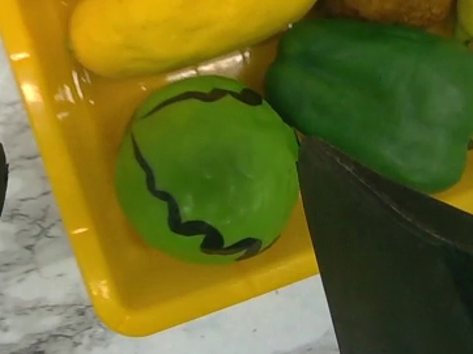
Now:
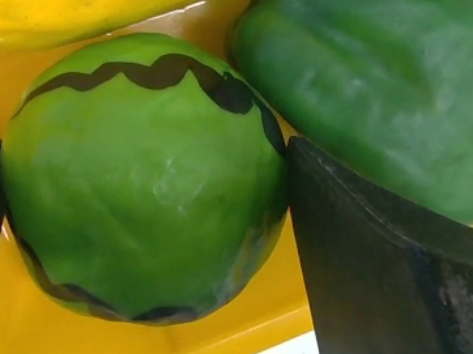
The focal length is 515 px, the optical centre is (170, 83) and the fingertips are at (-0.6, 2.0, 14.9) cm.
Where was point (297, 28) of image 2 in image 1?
[298, 71]
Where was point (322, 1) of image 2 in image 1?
[312, 53]
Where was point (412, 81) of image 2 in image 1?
[377, 97]
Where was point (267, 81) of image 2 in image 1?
[285, 105]
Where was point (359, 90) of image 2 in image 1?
[343, 106]
